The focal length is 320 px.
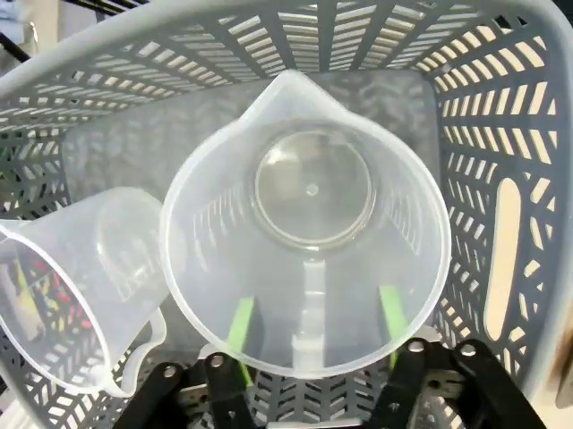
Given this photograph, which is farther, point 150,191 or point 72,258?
point 150,191

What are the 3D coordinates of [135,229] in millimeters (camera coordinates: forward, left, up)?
(172, 87, -6)

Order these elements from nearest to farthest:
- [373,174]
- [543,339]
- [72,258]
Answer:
[543,339] < [72,258] < [373,174]

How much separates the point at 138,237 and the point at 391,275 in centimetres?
13.5

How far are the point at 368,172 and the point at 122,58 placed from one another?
14.5cm

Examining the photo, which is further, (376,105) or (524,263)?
(376,105)

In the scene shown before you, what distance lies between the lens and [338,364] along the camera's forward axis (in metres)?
0.10

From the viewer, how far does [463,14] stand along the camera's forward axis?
0.263 feet

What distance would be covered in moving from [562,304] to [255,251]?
0.15 m

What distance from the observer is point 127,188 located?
0.664 feet

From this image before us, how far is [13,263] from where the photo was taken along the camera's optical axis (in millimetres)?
136

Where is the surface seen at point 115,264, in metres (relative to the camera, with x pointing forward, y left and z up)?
(0.142, 0.084, -0.022)

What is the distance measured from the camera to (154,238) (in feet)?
0.60

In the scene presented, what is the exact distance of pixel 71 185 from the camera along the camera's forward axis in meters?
0.22

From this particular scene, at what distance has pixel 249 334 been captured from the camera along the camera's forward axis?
0.383 feet

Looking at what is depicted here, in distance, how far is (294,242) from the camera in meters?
0.20

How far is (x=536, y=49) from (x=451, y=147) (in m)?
0.10
